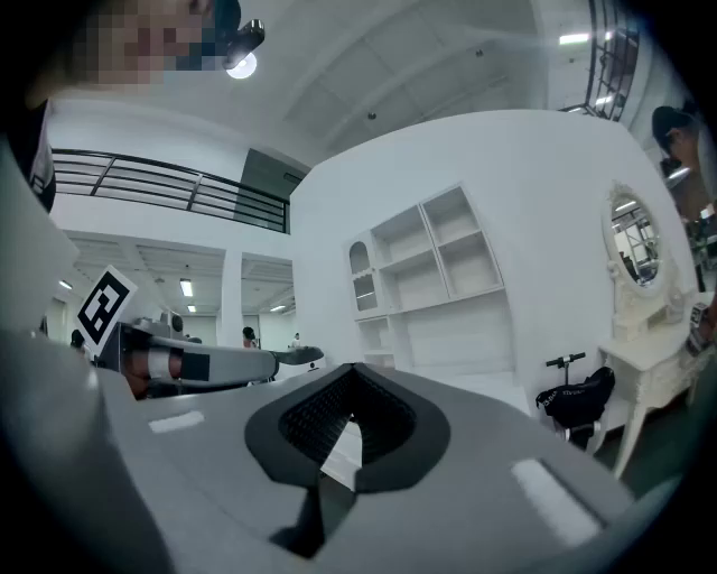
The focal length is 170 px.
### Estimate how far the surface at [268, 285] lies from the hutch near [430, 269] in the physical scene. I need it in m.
3.87 metres

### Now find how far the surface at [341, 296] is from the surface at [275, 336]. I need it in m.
5.91 metres

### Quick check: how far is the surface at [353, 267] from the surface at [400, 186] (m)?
0.81 metres

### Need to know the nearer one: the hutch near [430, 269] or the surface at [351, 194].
the hutch near [430, 269]

